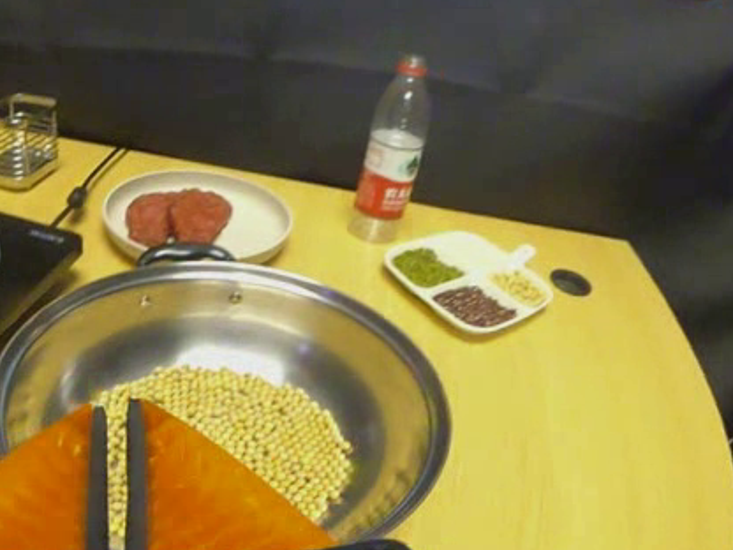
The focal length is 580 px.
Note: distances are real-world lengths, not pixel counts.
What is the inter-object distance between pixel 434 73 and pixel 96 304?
1.725 feet

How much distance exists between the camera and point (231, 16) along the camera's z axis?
0.64 meters

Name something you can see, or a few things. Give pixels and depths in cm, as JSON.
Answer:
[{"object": "pot", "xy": [219, 393], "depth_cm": 41.0}]

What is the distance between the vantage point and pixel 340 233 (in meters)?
0.67

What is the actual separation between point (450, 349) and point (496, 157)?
0.34m

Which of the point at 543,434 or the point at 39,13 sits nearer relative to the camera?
the point at 543,434

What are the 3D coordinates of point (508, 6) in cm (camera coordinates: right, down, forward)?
(21.4, -35.1, 63.4)

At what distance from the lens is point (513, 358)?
1.732 feet

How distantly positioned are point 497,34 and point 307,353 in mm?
502

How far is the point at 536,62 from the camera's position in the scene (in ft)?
2.21

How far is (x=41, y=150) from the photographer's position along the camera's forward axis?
1.980 feet

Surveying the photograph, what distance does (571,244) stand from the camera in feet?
2.47

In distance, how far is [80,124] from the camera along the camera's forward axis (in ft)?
2.33

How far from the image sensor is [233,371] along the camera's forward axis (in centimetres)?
42.8

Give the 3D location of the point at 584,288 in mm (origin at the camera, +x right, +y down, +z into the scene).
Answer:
(274, 30, 658)

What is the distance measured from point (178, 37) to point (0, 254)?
0.43 meters

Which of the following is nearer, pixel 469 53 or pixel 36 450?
pixel 36 450
